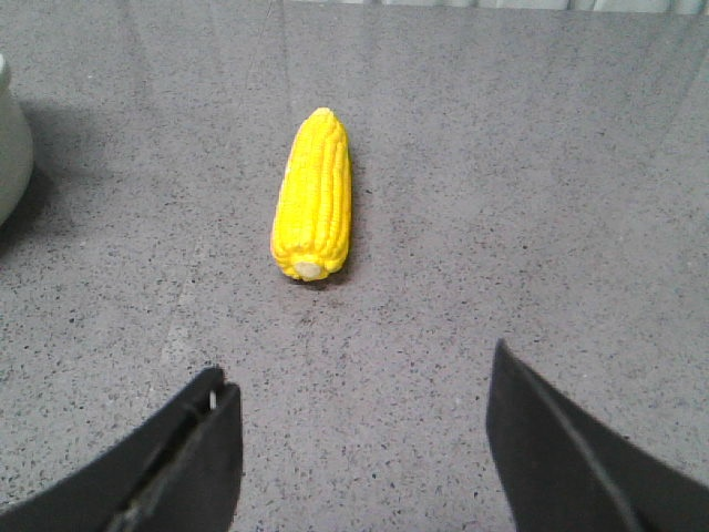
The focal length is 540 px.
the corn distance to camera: 0.36m.
